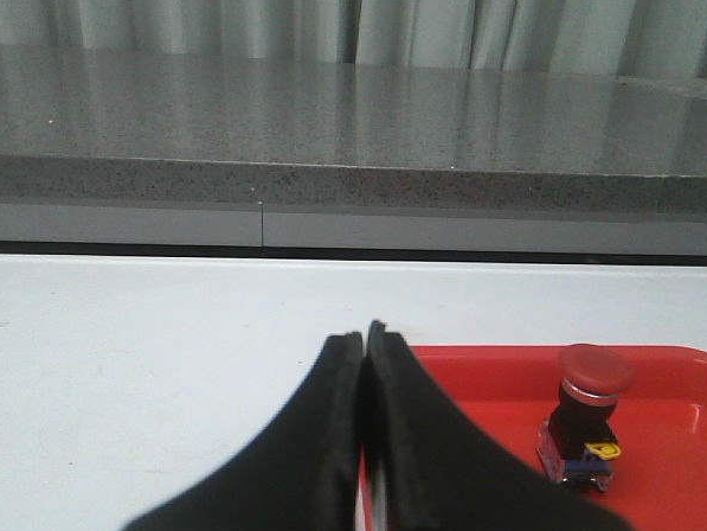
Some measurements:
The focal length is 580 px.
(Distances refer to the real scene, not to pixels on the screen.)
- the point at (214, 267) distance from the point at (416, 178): 207 millimeters
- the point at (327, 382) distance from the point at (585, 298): 475 millimeters
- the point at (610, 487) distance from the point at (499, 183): 287 millimeters
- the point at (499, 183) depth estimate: 540 millimeters
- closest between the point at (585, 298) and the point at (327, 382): the point at (327, 382)
